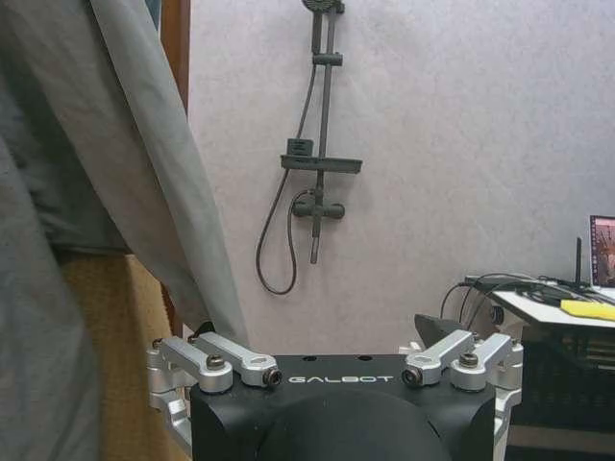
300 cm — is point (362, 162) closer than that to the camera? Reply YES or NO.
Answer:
YES
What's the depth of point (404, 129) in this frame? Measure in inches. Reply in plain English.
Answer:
Looking through the camera, point (404, 129) is about 54.6 in away.
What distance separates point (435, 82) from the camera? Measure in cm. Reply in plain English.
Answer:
The camera sees point (435, 82) at a depth of 136.4 cm.
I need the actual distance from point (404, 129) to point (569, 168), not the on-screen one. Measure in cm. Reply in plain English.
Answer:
Going straight from point (404, 129) to point (569, 168) covers 62.3 cm.
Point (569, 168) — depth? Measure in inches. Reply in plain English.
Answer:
From where the picture was taken, point (569, 168) is about 54.2 in away.
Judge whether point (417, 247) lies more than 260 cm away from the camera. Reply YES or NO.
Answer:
NO
